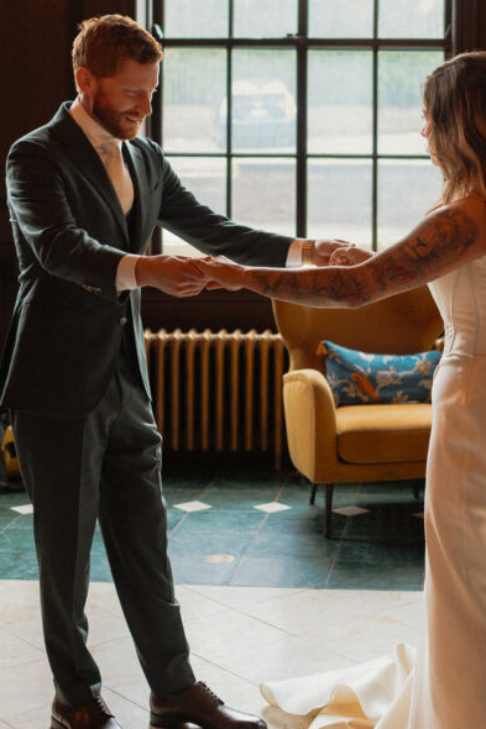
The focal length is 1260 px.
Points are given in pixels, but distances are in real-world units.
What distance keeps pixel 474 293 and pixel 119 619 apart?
185cm

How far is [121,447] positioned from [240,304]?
10.3ft

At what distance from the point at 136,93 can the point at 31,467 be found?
2.86 ft

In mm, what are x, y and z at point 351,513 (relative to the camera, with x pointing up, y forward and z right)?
(-608, 5201, 447)

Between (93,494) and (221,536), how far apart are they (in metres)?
1.99

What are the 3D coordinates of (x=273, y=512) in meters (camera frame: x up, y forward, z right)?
(-0.60, 5.22, 0.13)

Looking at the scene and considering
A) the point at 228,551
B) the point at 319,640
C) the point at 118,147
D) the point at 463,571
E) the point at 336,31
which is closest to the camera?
the point at 463,571

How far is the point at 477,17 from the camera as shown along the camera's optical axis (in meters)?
5.61

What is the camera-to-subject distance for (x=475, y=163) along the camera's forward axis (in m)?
2.43

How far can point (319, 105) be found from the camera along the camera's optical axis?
6052mm

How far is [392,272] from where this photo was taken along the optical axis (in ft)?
8.10

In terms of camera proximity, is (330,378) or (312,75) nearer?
(330,378)

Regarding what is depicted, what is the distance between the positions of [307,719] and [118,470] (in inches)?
29.5

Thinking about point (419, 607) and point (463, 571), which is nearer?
point (463, 571)

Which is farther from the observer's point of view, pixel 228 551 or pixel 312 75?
pixel 312 75

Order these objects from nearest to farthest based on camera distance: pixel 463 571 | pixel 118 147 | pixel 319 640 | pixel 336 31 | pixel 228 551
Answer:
pixel 463 571 → pixel 118 147 → pixel 319 640 → pixel 228 551 → pixel 336 31

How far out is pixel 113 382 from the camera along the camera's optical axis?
9.49 feet

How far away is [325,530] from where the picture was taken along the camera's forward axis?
481 cm

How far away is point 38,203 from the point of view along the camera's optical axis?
270 cm

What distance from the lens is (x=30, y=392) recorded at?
280cm

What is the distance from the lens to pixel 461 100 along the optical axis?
2.43 m

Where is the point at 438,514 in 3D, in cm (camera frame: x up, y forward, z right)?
(-30, 250, 39)

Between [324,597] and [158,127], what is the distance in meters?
2.88
